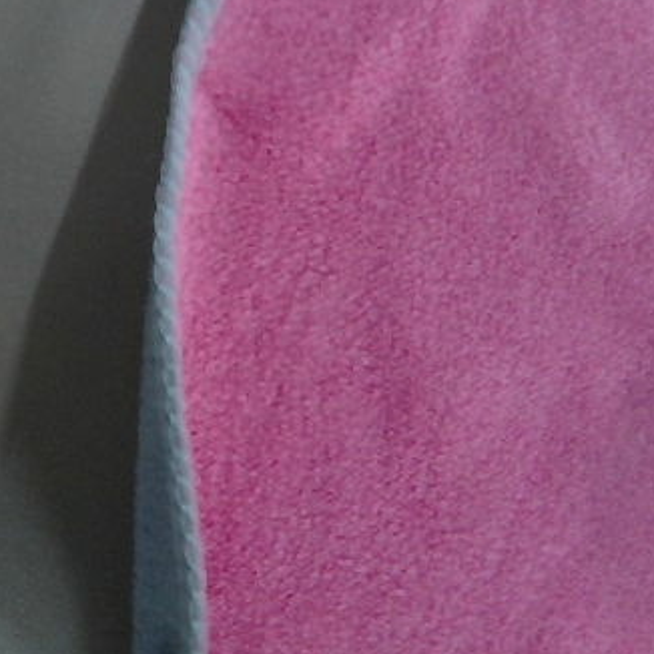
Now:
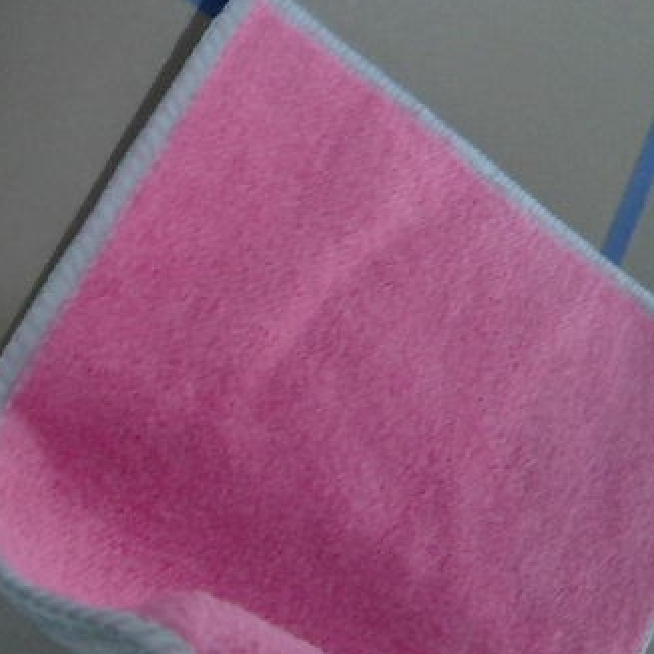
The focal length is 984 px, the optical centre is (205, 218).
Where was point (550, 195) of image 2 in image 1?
out of view
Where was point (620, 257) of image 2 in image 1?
out of view
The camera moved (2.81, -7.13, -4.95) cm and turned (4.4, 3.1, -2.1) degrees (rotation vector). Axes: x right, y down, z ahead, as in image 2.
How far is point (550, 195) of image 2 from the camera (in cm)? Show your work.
In image 1: out of view, so can't triangulate
Estimated depth: about 30.8 cm
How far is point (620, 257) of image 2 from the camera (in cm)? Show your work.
In image 1: out of view, so can't triangulate
Estimated depth: about 32.3 cm
